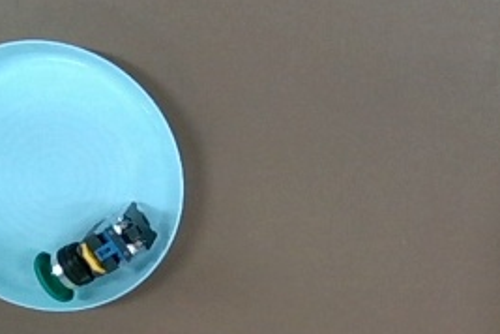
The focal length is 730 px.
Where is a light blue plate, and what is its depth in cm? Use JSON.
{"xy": [40, 139], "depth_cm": 49.4}
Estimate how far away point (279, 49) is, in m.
0.48
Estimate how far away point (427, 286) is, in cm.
51.9
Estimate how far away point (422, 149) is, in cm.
49.2
